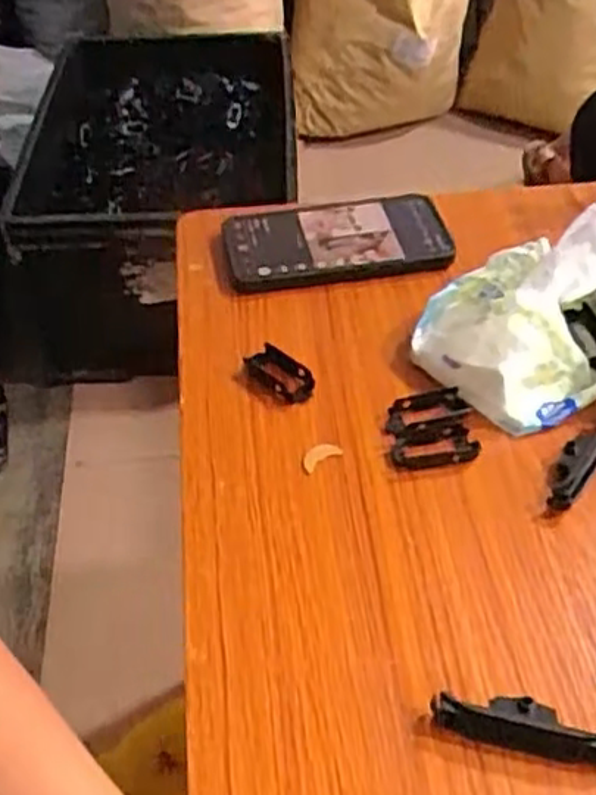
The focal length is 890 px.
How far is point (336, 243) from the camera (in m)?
0.645
